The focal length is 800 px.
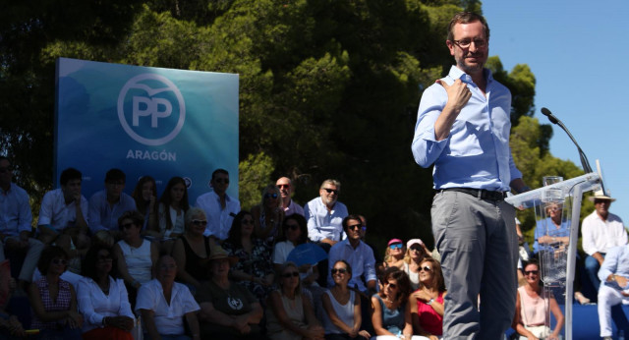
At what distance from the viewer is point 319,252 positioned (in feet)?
26.6

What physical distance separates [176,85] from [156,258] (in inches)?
93.8

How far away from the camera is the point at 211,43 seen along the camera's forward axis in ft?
50.4

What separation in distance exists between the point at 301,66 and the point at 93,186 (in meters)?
9.11

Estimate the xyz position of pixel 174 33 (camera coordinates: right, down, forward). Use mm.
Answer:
(-2632, -2559, 14984)

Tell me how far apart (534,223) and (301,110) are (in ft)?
24.8

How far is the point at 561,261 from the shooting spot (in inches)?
146

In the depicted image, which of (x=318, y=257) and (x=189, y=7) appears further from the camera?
(x=189, y=7)

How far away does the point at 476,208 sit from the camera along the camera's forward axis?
10.9 ft

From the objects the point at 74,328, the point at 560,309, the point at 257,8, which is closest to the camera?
the point at 560,309

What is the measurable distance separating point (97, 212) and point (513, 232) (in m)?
5.32

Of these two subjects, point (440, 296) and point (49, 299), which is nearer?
point (49, 299)

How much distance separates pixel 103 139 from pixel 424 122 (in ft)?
18.6

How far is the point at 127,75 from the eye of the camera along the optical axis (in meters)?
8.62

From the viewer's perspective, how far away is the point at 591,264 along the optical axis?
32.5 feet

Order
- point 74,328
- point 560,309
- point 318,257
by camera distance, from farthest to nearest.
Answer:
point 318,257 → point 74,328 → point 560,309

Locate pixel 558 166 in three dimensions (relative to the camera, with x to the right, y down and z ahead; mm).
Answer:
(6922, -97, 22594)

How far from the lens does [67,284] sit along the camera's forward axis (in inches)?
265

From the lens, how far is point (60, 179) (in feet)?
25.7

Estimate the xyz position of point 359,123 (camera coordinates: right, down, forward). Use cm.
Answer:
(101, -105, 1797)

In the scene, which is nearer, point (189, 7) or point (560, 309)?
point (560, 309)

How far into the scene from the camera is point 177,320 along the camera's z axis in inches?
278

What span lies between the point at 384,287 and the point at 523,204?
5.01m
